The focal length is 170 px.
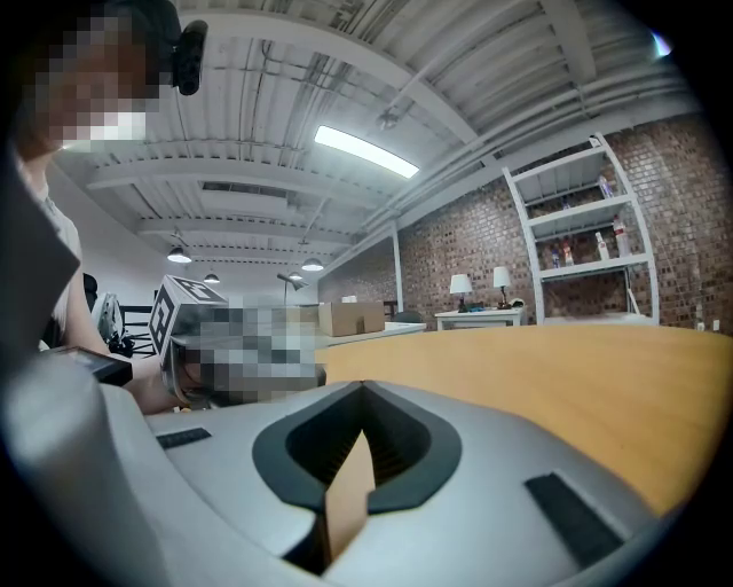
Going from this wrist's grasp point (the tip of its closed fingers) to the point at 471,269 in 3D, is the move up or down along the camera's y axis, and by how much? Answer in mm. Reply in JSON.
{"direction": "up", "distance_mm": 330}

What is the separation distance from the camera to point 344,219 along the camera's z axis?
3.61m

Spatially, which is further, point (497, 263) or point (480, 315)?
point (497, 263)

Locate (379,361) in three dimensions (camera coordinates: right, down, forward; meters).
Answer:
(0.036, 0.163, 0.381)

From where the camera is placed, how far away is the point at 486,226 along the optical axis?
185.1cm

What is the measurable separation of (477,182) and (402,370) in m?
2.70

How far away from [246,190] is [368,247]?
2812 mm

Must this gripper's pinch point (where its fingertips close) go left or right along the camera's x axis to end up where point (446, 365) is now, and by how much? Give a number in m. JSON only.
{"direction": "right", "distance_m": 0.173}

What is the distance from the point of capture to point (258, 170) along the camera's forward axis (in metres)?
1.85

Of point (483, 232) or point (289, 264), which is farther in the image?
point (289, 264)

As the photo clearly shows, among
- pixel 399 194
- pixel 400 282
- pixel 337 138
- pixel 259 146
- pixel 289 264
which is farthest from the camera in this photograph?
pixel 289 264

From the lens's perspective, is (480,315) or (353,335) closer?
(353,335)

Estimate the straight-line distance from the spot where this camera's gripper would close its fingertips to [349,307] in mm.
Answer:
567

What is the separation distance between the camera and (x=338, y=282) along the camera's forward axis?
212.04 inches

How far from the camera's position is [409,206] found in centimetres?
295.5

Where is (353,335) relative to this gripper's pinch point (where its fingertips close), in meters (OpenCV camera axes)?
(-0.035, 0.123, 0.566)

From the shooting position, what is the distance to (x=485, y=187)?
1798mm

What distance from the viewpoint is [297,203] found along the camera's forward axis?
2.96 meters

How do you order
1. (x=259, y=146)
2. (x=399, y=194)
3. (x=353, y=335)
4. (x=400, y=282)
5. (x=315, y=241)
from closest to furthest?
(x=353, y=335) → (x=259, y=146) → (x=399, y=194) → (x=400, y=282) → (x=315, y=241)

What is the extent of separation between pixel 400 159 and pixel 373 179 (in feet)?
3.75

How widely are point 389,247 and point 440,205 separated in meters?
1.30

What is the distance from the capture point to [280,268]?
203.19 inches

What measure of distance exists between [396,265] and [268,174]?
256.6cm

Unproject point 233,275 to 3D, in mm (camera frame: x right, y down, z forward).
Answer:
(-3946, -463, 4475)

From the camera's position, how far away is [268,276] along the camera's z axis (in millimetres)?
4976

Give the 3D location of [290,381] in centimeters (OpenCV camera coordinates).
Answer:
(-5.3, 6.5, 11.1)

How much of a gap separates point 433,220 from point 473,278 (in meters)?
1.13
